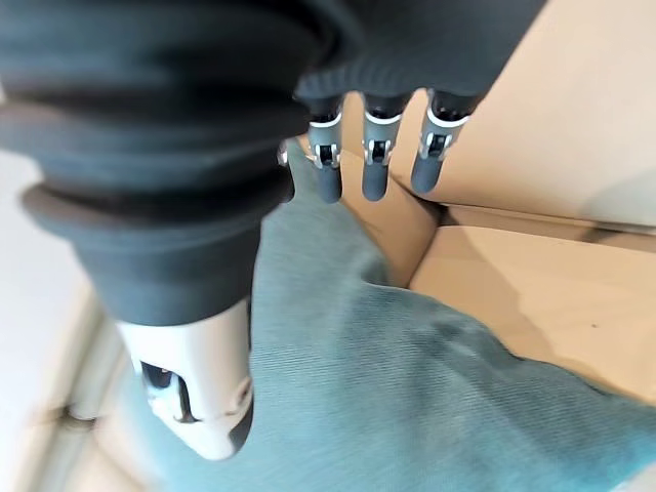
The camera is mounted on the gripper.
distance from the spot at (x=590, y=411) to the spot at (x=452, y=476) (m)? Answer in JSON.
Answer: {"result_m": 0.082}
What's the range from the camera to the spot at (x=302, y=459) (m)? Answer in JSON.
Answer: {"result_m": 0.209}
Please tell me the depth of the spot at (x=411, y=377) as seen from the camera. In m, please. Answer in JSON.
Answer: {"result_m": 0.208}
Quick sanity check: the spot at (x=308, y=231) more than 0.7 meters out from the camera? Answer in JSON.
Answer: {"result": false}
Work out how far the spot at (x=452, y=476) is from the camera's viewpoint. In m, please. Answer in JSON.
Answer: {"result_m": 0.175}
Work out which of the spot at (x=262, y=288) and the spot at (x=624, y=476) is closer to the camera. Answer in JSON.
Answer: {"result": "spot at (x=624, y=476)"}
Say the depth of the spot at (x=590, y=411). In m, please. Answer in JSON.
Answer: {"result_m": 0.173}
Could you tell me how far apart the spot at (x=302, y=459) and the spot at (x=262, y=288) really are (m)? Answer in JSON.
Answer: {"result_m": 0.120}
